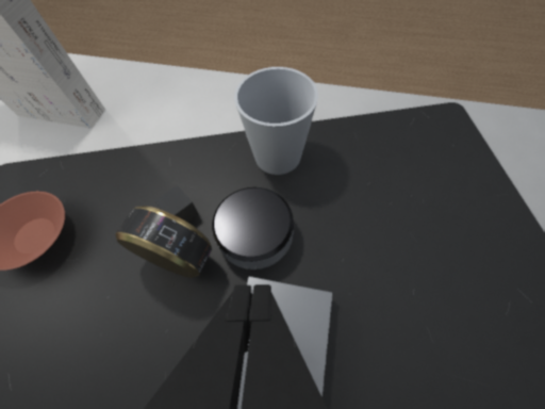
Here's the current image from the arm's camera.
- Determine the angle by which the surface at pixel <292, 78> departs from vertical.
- 8°
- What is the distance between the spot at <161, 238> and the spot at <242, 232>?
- 8.0 centimeters
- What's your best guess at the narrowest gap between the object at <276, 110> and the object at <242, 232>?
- 3.6 centimeters
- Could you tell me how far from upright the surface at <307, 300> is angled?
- 90°
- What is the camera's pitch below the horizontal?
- 61°
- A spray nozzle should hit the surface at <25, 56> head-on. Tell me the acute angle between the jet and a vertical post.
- 90°
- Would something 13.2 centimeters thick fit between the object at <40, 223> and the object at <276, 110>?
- yes
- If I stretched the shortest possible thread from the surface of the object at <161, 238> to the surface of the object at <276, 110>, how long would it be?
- 11.2 centimeters
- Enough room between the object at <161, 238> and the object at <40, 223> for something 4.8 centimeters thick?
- yes
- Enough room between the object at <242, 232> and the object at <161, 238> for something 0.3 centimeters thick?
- yes
